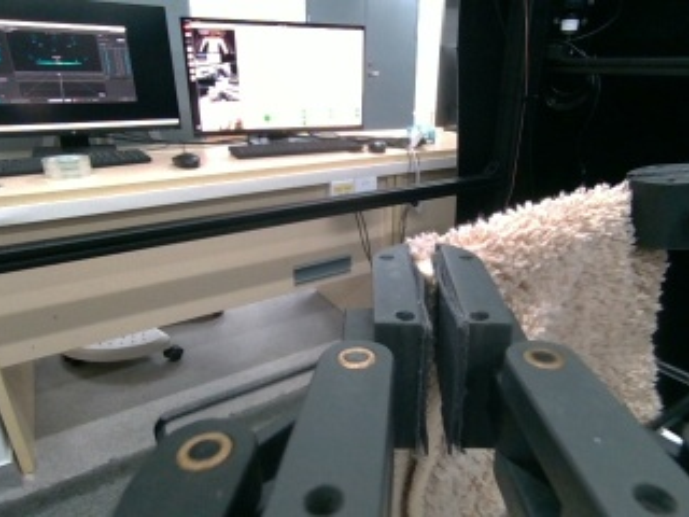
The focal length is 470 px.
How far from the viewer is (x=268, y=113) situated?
1605 mm

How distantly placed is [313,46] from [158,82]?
0.514m

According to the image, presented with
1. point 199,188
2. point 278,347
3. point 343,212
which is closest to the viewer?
point 343,212

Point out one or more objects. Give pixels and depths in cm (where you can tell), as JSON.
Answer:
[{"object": "wooden desk", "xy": [132, 259]}, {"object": "towel", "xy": [565, 281], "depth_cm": 15.8}]

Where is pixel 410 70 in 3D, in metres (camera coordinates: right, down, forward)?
(0.668, -1.902, 4.660)

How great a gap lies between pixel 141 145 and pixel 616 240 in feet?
5.471

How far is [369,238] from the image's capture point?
1.597m

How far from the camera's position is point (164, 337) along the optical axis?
1688 millimetres

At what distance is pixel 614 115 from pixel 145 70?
136.8 centimetres

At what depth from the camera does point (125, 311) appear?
50.40 inches

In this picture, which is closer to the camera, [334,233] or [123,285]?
[123,285]

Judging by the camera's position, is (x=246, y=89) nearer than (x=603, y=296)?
No

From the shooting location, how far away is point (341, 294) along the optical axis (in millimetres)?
2039

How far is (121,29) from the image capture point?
1378 millimetres

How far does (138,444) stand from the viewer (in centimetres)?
135.0

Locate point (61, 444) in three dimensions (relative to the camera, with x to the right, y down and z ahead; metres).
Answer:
(-0.799, 0.528, 1.363)

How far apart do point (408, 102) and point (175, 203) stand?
399.7 centimetres

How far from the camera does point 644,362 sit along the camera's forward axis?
0.574 ft
